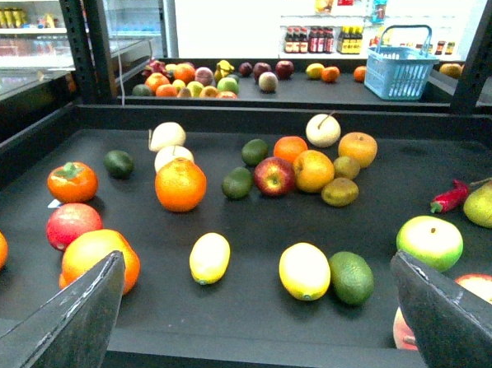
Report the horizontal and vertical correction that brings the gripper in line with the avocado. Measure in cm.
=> 15.5 centimetres right and 25.1 centimetres down
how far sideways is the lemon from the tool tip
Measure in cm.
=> 9.4 centimetres right
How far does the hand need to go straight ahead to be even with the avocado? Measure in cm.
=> approximately 24.6 centimetres
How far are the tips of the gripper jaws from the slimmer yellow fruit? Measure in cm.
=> approximately 38.7 centimetres
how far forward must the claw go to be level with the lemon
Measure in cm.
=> approximately 25.1 centimetres
